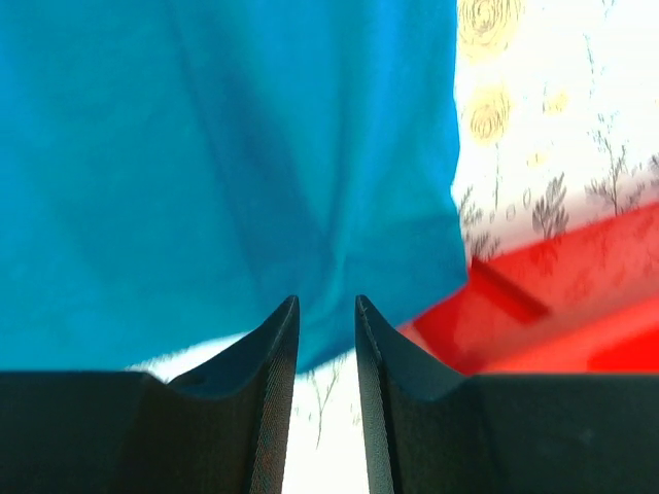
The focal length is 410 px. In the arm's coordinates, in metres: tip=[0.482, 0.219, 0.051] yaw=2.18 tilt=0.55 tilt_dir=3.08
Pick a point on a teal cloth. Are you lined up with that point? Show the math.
Teal cloth: pixel (211, 160)
Where the gripper would land: (299, 262)
Offset right in the image: about -0.031 m
Offset up in the image: about 0.048 m
Image right, in the arm's axes = (cos(yaw), sin(yaw)) = (cos(2.18), sin(2.18)) = (-0.572, 0.820)
Image up, in the arm's axes = (-sin(yaw), cos(yaw)) = (-0.820, -0.572)
Move = offset right * image right + offset up * image up = -0.031 * (-0.572, 0.820) + 0.048 * (-0.820, -0.572) = (-0.022, -0.053) m
Target = tip + move = (0.482, 0.219) + (-0.022, -0.053) = (0.460, 0.166) m
Distance to move = sqrt((-0.022)^2 + (-0.053)^2) = 0.057 m
Lined up (within 0.02 m)? 0.057 >= 0.02, so no
